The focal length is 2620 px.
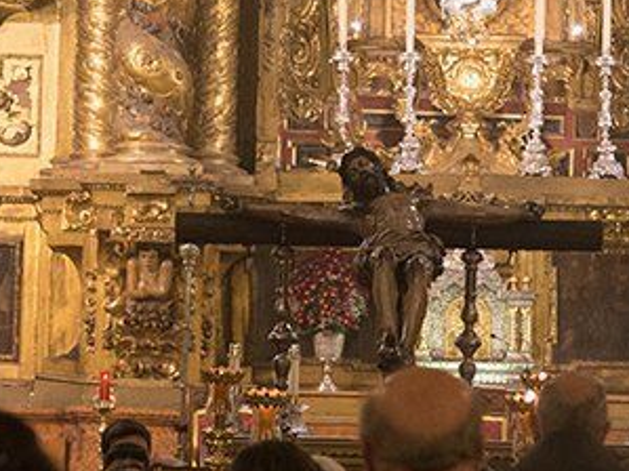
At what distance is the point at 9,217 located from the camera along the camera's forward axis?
63.5 ft

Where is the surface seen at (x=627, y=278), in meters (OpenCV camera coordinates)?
(2.36, 0.32, 19.64)

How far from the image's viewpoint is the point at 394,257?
562 inches

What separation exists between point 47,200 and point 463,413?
47.2 ft

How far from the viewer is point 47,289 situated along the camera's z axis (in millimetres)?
19287

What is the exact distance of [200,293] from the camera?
19.0 metres

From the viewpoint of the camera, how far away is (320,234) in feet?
48.4

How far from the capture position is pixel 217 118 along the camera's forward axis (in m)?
19.3

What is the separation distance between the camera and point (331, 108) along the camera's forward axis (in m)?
20.1

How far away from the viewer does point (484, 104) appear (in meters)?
20.1

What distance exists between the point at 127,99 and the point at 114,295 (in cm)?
143

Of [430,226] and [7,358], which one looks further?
[7,358]

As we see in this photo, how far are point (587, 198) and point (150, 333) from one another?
139 inches

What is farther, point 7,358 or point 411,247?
point 7,358

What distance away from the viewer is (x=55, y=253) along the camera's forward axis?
62.9 ft

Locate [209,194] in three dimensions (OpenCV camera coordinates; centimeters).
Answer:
(-72, -28, 1809)

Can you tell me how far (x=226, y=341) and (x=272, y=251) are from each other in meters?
0.76

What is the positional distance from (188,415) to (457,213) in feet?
6.91

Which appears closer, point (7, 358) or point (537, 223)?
point (537, 223)

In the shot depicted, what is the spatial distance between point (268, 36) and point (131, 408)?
3.42m

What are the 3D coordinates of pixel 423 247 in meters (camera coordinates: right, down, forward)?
(0.60, 0.06, 14.30)
